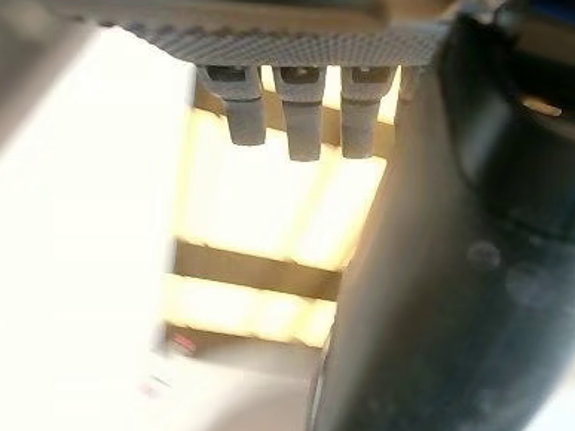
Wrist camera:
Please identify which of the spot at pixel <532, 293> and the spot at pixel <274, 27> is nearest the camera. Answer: The spot at pixel <532, 293>.
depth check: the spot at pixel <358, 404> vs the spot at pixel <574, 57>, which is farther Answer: The spot at pixel <358, 404>.
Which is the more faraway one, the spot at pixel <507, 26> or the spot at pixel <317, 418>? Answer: The spot at pixel <317, 418>.
